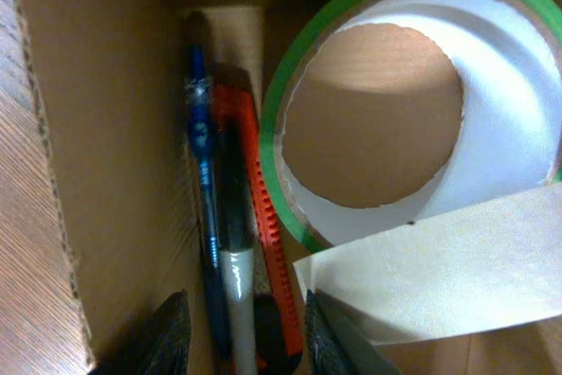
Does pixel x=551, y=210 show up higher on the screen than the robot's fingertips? yes
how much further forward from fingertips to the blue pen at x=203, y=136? around 5.6 cm
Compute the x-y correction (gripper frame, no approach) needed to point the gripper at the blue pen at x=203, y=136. 1.8 cm to the left, then 3.3 cm up
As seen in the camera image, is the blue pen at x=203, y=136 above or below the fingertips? above
